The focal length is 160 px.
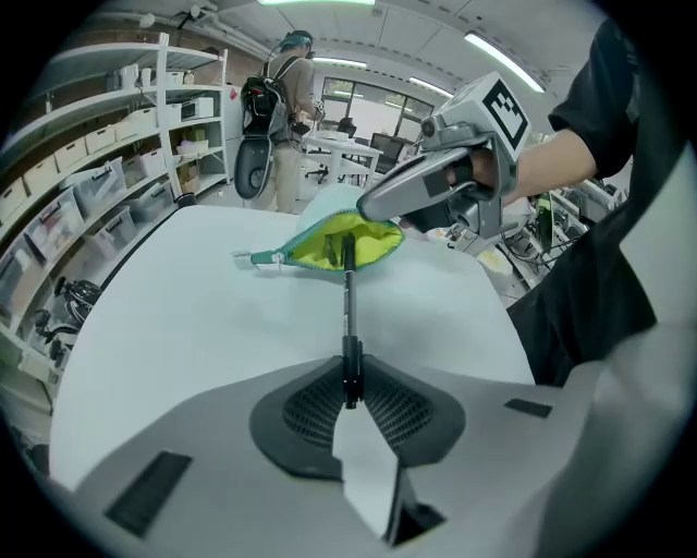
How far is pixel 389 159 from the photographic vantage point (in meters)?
2.118

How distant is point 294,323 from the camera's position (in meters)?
0.167

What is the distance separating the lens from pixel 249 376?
0.122 meters

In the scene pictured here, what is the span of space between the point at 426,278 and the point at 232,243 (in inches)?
12.54

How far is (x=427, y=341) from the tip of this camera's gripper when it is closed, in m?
0.116

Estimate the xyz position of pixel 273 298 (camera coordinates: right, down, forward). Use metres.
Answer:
(-0.088, 0.025, 0.181)

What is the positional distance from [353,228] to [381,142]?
2.608 m

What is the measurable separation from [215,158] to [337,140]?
1877mm

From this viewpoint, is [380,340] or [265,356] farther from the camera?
[380,340]

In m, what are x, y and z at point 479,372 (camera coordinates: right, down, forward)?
(0.168, 0.123, 0.161)

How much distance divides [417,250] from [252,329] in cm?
30.4

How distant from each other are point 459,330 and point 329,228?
0.219 meters

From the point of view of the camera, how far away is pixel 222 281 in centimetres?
17.8

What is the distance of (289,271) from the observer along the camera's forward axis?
0.692ft

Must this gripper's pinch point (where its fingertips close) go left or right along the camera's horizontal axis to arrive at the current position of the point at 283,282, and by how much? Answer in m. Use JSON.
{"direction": "left", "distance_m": 0.090}

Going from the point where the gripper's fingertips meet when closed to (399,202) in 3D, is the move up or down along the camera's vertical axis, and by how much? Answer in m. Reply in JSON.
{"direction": "up", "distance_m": 0.118}

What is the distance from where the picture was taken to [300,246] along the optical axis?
0.172 metres

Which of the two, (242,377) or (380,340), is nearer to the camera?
(242,377)

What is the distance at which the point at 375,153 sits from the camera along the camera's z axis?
1382 mm

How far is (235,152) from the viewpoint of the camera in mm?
1917

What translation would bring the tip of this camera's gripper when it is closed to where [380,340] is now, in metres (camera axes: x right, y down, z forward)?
(0.027, 0.017, 0.063)

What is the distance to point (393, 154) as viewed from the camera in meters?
2.052

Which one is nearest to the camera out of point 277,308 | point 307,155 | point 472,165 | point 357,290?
point 472,165

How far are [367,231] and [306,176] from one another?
10.165ft

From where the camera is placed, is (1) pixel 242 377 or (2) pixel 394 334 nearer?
(1) pixel 242 377

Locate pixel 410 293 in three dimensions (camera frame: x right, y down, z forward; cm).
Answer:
(8.8, 2.4, 22.9)

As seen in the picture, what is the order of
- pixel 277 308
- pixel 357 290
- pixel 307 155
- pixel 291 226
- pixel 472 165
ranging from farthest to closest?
pixel 307 155 > pixel 291 226 > pixel 357 290 > pixel 277 308 > pixel 472 165
